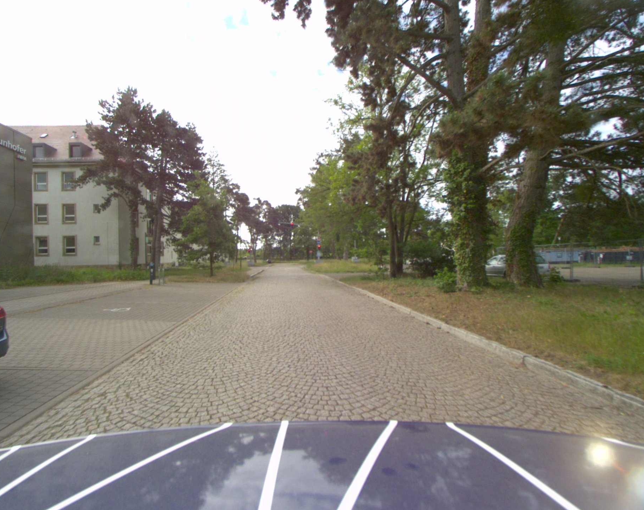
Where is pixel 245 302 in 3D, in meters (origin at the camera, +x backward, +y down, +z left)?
(-12.21, 1.83, 3.05)

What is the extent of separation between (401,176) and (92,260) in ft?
111

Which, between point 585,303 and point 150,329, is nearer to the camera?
point 150,329

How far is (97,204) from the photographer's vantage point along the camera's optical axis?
1273 inches

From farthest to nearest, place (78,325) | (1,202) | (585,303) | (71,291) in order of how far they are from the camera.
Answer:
1. (1,202)
2. (71,291)
3. (585,303)
4. (78,325)

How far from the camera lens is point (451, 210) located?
1047 centimetres

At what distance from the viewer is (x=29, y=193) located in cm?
2008

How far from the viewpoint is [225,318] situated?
892 cm

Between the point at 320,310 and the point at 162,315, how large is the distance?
16.1ft

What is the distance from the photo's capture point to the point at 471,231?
10.1 m

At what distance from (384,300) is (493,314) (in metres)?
4.22

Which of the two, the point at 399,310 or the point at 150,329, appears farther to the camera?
the point at 399,310

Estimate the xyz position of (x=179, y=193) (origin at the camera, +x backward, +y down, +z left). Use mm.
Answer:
(-31107, -6135, 14530)

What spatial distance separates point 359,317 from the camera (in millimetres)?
8828

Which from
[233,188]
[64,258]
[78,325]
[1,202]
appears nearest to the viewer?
[78,325]

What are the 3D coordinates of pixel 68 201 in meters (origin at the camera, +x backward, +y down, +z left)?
(-31.45, -5.72, 27.18)

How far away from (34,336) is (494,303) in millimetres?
11181

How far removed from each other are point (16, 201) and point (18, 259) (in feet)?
12.6

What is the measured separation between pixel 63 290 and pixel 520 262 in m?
19.7

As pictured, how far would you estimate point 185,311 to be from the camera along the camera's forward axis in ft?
33.6

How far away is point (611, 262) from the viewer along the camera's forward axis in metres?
38.0

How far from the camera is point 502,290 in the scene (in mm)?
10276

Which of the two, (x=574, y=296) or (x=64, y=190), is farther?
(x=64, y=190)
